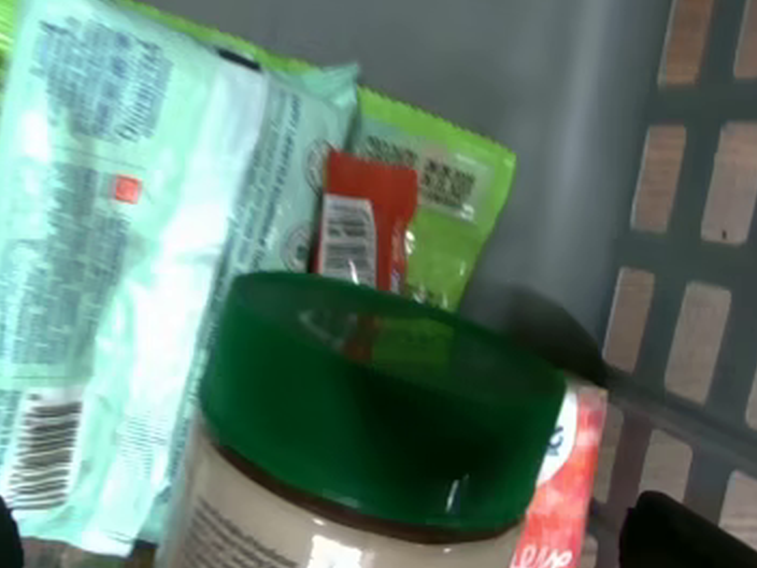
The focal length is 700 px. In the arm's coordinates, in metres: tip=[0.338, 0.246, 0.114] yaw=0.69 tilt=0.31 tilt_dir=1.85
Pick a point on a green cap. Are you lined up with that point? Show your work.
Green cap: pixel (373, 399)
Where the gripper would land: (307, 489)
Error right in the picture ≈ 0.010 m
Error up in the picture ≈ 0.014 m
Picture right, in the arm's axes = (cos(yaw), sin(yaw)) = (cos(0.69), sin(0.69)) = (0.771, 0.637)
Picture up, in the arm's axes = (-sin(yaw), cos(yaw)) = (-0.637, 0.771)
Move = error right * picture right + error up * picture up = 0.010 * (0.771, 0.637) + 0.014 * (-0.637, 0.771) = (-0.001, 0.017) m
Goal = tip + move = (0.338, 0.246) + (-0.001, 0.017) = (0.337, 0.263) m
Length of the move = sqrt((-0.001)^2 + 0.017^2) = 0.017 m
Lined up (within 0.02 m)? 0.017 < 0.02, so yes
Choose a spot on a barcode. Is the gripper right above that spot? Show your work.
Barcode: pixel (349, 218)
Where the gripper would land: (307, 489)
Error right in the picture ≈ 0.016 m
Error up in the picture ≈ 0.036 m
Picture right, in the arm's axes = (cos(yaw), sin(yaw)) = (cos(0.69), sin(0.69)) = (0.771, 0.637)
Picture up, in the arm's axes = (-sin(yaw), cos(yaw)) = (-0.637, 0.771)
Move = error right * picture right + error up * picture up = 0.016 * (0.771, 0.637) + 0.036 * (-0.637, 0.771) = (-0.011, 0.038) m
Goal = tip + move = (0.338, 0.246) + (-0.011, 0.038) = (0.327, 0.284) m
Length of the move = sqrt((-0.011)^2 + 0.038^2) = 0.040 m
Lined up (within 0.02 m)? 0.040 >= 0.02, so no
